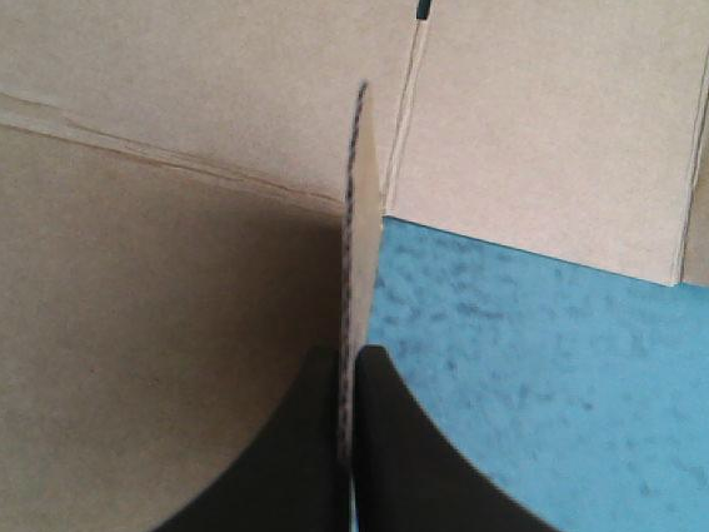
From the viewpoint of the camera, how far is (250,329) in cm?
17.5

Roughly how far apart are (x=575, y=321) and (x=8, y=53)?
18.5 centimetres

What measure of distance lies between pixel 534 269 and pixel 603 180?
3.9 cm

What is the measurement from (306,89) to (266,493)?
0.13 m

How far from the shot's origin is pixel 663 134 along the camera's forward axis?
0.21m

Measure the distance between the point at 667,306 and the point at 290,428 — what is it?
0.17 meters

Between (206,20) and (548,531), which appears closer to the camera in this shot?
(548,531)

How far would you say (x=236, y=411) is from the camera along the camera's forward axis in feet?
0.57

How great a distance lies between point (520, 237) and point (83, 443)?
14.0 centimetres

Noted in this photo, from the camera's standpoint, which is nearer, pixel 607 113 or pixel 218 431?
pixel 218 431

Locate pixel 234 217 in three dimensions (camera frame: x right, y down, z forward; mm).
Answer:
(-34, -14, 173)

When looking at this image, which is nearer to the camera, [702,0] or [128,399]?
[128,399]

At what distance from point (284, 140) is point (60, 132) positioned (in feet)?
0.20

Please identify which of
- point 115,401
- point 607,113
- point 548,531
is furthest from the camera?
point 607,113

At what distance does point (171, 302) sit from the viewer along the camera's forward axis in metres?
0.17

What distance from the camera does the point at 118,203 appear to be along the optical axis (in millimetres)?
165

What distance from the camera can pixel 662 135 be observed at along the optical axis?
21.4cm

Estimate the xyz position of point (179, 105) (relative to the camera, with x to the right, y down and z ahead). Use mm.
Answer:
(-49, -45, 169)

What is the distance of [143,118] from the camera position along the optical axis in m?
0.17

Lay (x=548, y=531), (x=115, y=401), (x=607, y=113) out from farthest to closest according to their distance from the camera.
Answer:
(x=607, y=113) > (x=115, y=401) > (x=548, y=531)

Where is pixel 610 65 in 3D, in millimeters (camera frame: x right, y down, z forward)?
(86, -67, 208)

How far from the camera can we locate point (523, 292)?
7.92 inches

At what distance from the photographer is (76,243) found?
0.16 meters
